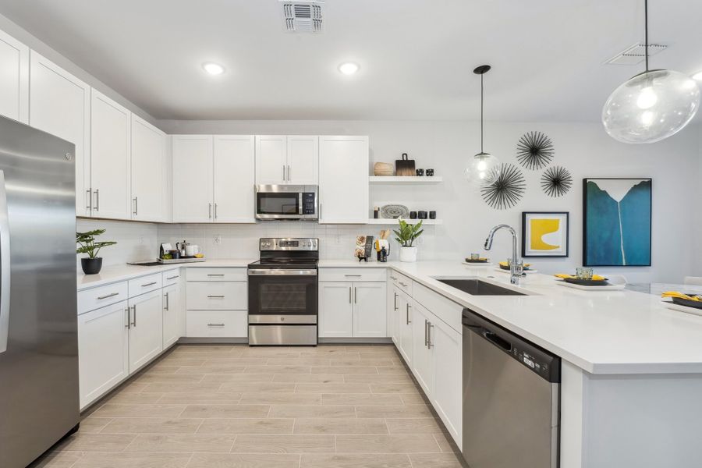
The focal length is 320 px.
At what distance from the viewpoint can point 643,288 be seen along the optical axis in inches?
84.8

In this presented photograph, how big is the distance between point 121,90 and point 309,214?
2188 mm

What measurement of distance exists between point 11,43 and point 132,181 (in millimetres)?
1348

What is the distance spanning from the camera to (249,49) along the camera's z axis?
238 centimetres

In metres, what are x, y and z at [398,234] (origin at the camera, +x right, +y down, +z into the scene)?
(0.57, 0.00, 3.76)

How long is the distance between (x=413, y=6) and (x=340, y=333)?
9.56ft

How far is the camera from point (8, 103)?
1718 millimetres

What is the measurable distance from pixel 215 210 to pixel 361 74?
2184mm

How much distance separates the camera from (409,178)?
377 centimetres

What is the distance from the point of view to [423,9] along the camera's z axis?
194cm

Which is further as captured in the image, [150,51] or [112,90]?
[112,90]

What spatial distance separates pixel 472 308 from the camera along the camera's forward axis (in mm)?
1480

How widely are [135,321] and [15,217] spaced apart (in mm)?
1367

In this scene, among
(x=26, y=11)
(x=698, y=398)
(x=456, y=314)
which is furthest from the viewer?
(x=26, y=11)

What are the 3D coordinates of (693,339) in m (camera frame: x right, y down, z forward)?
(1.07, 0.33, 0.99)

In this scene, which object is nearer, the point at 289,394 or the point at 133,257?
the point at 289,394

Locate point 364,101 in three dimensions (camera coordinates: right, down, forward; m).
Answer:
(0.14, -1.39, 3.35)

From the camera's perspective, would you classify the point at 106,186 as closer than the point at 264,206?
Yes

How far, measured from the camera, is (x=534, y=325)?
3.66ft

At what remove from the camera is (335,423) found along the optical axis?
205 centimetres

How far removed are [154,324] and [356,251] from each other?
6.99ft

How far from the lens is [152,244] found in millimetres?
3814

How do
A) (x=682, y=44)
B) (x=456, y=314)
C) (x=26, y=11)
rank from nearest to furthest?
(x=456, y=314)
(x=26, y=11)
(x=682, y=44)
